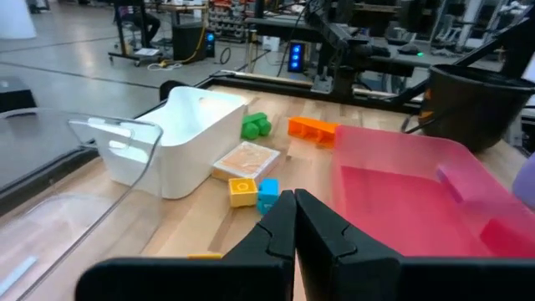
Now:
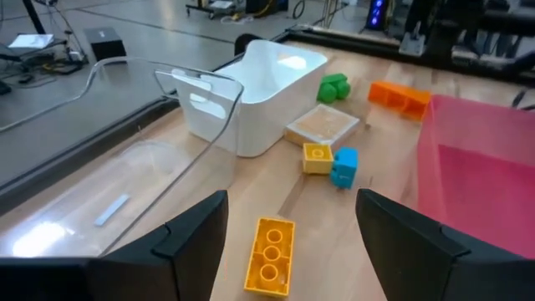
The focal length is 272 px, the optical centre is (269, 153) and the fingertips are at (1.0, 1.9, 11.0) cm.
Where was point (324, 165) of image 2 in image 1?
[250, 197]
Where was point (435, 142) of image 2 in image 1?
[338, 165]
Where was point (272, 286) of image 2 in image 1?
out of view
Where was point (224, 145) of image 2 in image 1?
[146, 188]
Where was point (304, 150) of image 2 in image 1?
[230, 185]
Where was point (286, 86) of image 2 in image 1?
[207, 127]
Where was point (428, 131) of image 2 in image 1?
[335, 156]
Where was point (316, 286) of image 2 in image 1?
out of view
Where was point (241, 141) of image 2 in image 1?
[166, 183]
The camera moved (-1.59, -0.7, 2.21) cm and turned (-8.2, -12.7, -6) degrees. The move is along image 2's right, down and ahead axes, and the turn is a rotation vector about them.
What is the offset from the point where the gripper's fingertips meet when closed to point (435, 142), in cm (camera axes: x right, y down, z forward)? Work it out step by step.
Match in image 1: (338, 165)
Lens distortion: small
With the camera's turn undone = (338, 165) rotated by (8.2, 12.7, 6) degrees = (408, 136)
Disparity in x = 408 - 435 = -27 px
Pixels from centre = 408 - 269 = 139 px
Depth = (focal length * move right - pixels from centre * move ahead) / disparity = (272 * (-1.59) - 139 * 2.21) / (-27) = (-432.48 - 307.19) / (-27) = -739.67 / (-27) = 27.4 cm
Right of the camera = (x - centre x) * depth / focal length = (435 - 269) * 27.4 / 272 = 16.7 cm
Down from the camera = (y - centre y) * depth / focal length = (142 - 153) * 27.4 / 272 = -1.1 cm
From the fingertips = (right, down, depth) - fingertips = (16.7, -1.1, 27.4) - (1.0, 1.9, 11.0) = (15.7, -3.0, 16.4) cm
Between the fingers? no
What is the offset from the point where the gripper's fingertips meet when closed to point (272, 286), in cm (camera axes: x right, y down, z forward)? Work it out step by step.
Match in image 1: out of view, so can't triangulate
Depth by eye ~ 19.7 cm
Right of the camera = (x - centre x) * depth / focal length = (272 - 269) * 19.7 / 272 = 0.2 cm
Down from the camera = (y - centre y) * depth / focal length = (286 - 153) * 19.7 / 272 = 9.6 cm
From the fingertips = (right, down, depth) - fingertips = (0.2, 9.6, 19.7) - (1.0, 1.9, 11.0) = (-0.8, 7.7, 8.7) cm
Between the fingers? no
